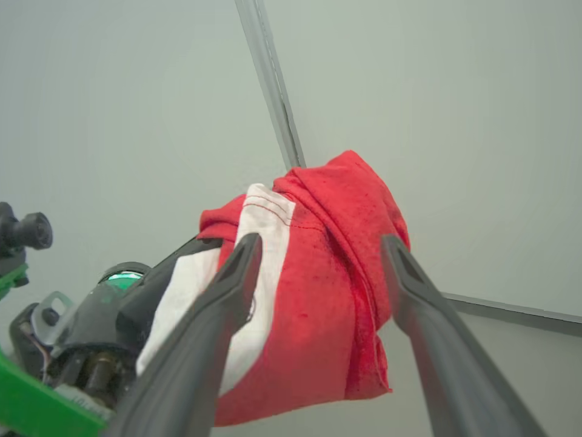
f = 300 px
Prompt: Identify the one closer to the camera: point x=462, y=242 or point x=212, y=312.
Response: Point x=212, y=312

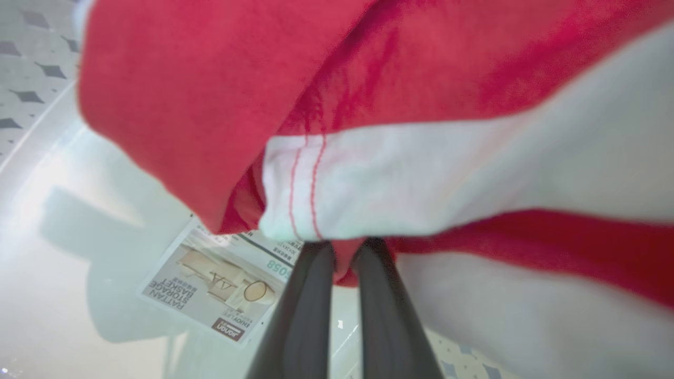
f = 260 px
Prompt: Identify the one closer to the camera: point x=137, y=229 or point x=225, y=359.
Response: Point x=137, y=229

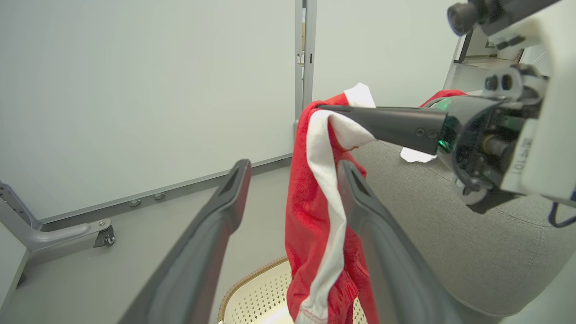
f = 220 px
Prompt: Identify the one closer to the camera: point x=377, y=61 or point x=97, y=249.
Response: Point x=97, y=249

